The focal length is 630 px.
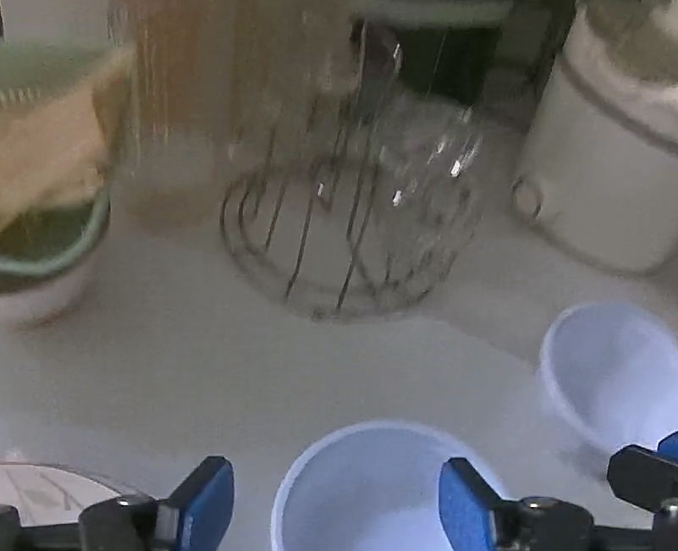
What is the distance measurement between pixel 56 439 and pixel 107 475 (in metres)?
0.038

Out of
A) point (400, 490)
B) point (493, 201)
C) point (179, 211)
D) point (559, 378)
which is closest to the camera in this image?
point (400, 490)

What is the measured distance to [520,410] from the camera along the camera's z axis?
15.32 inches

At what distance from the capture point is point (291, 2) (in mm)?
435

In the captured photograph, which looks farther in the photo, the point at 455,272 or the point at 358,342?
the point at 455,272

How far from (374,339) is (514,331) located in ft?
0.340

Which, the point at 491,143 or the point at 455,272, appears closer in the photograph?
the point at 455,272

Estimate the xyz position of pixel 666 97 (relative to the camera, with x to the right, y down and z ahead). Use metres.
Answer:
(0.214, -0.120, 0.364)

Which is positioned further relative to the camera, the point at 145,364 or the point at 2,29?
the point at 2,29

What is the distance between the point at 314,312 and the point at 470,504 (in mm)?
297

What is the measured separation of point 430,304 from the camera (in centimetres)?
43.3

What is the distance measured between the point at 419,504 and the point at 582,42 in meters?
0.342

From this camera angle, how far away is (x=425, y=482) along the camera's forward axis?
13.48 inches

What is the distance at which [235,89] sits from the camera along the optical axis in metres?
0.403

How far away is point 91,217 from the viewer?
0.279 meters

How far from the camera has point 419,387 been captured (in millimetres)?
388

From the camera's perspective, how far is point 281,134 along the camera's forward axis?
40.7 centimetres

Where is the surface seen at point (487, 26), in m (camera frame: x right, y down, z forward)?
(0.120, -0.203, 0.474)

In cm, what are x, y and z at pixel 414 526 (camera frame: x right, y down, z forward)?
(4.2, 13.7, 32.5)

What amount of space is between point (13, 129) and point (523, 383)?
345 millimetres

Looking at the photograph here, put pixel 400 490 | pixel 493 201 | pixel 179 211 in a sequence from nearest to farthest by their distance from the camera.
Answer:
pixel 400 490
pixel 179 211
pixel 493 201

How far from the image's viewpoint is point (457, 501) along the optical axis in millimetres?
124

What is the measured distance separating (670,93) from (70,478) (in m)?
0.431
